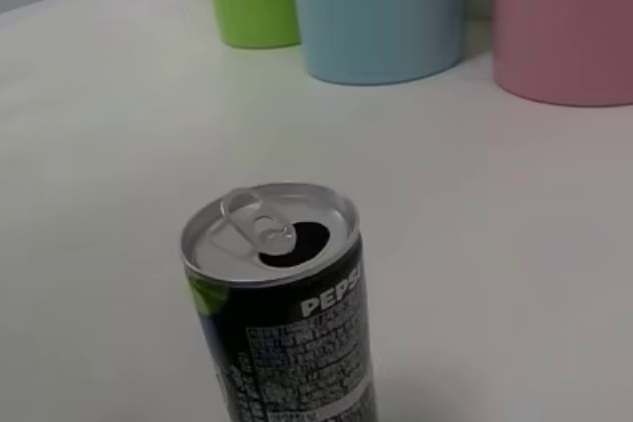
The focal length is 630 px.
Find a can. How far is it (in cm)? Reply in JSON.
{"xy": [280, 298], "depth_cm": 16.3}
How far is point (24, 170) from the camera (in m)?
0.49
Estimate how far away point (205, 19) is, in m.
0.81
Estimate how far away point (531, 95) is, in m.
0.47
